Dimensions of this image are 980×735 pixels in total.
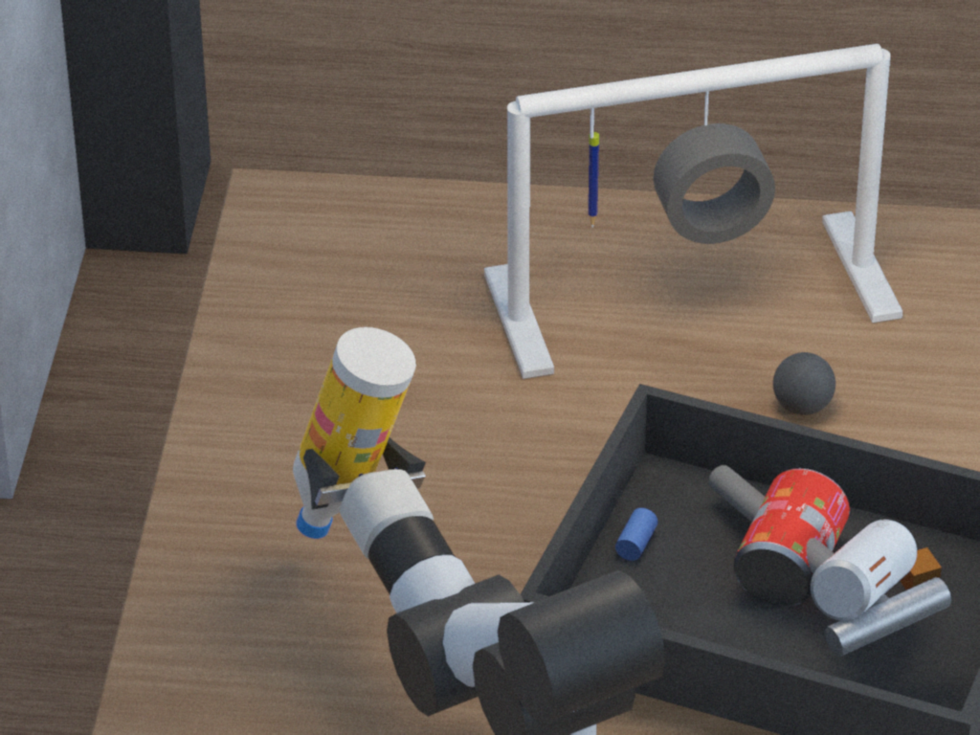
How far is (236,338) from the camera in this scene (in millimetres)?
3387

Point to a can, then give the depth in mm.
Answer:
(863, 569), 2951 mm

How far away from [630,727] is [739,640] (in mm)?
140

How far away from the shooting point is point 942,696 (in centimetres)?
301.9

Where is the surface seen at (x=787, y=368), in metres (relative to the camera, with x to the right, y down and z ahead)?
(0.276, 0.001, 3.269)

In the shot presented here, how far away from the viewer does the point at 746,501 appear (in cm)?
313.9

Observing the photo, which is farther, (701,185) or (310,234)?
(701,185)

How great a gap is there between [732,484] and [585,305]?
1.091ft

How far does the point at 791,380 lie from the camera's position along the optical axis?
3262mm

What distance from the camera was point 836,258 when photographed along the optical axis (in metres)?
3.474

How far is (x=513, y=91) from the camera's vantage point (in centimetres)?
478.5

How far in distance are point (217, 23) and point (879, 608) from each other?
217.3cm

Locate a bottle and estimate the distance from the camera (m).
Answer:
(353, 414), 2.984 m

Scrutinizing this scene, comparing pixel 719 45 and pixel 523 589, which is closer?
pixel 523 589

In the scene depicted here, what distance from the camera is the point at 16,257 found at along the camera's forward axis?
4.115 m

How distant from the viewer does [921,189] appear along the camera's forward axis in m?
4.618

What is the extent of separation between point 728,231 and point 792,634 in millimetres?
439

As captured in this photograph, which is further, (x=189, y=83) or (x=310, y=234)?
(x=189, y=83)

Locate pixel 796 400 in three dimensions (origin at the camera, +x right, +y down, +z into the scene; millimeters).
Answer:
(284, 31, 3264)
